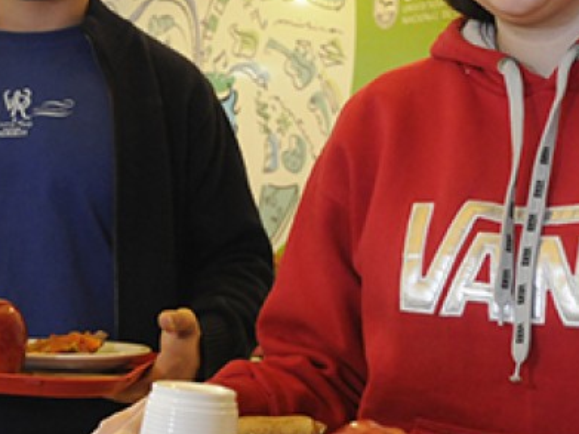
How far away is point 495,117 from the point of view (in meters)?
1.23

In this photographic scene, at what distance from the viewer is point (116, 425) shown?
1069 mm

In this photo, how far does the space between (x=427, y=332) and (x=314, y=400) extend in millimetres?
163

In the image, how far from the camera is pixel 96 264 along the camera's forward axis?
6.02 ft

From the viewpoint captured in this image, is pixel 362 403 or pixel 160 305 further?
pixel 160 305

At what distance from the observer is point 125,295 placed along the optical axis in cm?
181

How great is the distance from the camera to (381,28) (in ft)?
14.0

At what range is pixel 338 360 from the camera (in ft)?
4.20

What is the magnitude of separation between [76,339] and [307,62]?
3.04 metres

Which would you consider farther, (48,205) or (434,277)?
(48,205)

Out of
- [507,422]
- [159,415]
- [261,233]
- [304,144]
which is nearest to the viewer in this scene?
[159,415]

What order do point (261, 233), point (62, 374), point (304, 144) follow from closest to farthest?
1. point (62, 374)
2. point (261, 233)
3. point (304, 144)

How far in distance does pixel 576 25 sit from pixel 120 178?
82 centimetres

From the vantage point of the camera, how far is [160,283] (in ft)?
6.02

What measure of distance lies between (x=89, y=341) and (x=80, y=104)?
1.27 feet

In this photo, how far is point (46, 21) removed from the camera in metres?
1.91

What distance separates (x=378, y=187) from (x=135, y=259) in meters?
0.67

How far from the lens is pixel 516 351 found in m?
1.11

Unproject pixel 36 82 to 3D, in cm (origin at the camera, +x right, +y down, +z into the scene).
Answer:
(-41, -22, 187)

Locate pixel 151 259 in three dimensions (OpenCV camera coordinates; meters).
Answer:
(-0.21, 0.07, 1.83)

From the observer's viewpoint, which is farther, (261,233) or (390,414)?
(261,233)

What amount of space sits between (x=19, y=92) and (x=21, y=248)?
0.82 ft

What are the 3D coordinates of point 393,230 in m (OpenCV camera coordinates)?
(0.10, 0.01, 1.20)
